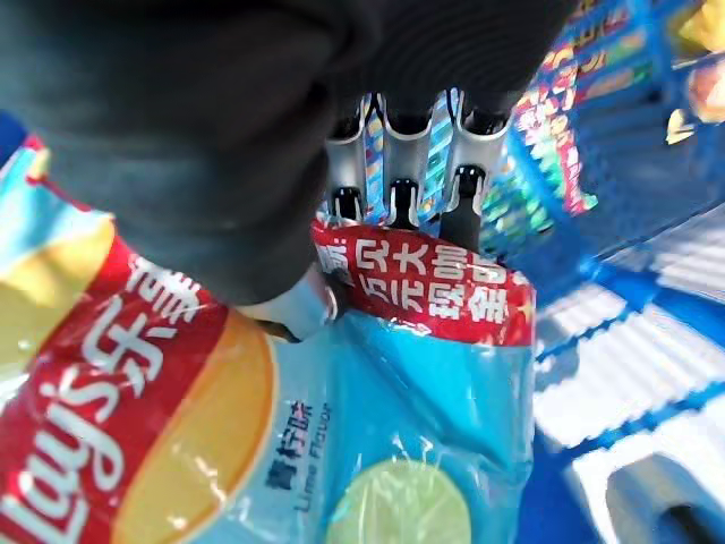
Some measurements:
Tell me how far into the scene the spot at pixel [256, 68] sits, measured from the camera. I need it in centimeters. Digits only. 4.5
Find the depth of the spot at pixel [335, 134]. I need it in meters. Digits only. 0.131
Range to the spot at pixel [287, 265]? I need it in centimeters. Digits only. 7.2
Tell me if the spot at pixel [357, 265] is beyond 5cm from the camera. Yes
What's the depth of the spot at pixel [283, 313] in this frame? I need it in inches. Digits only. 3.3
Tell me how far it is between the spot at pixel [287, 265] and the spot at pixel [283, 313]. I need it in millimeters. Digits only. 17
